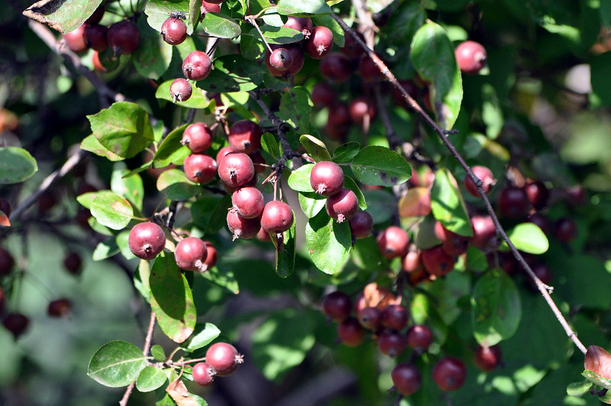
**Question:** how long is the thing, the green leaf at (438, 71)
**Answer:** around 4.6 cm

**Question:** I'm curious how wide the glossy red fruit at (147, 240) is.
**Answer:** About 1.4 cm across.

